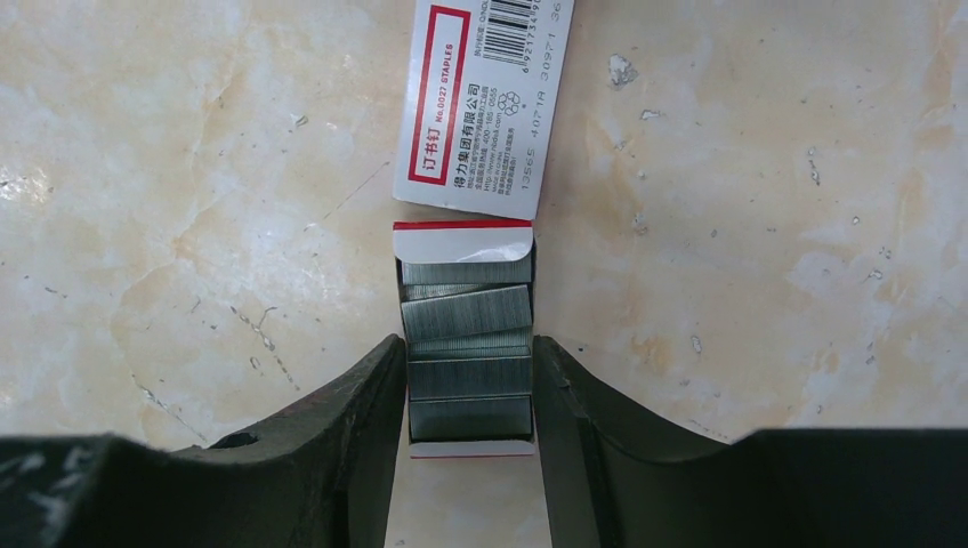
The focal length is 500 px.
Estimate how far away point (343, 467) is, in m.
0.075
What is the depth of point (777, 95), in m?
0.139
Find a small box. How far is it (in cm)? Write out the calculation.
Pixel: (489, 45)
Opposite edges: (406, 91), (553, 110)
Apparent span = √((553 − 406)² + (110 − 91)²) = 148 px
True span ≈ 3.8 cm
Depth = focal length × true span / apparent span = 500 × 3.8 / 148 = 12.8 cm
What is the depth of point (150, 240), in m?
0.143
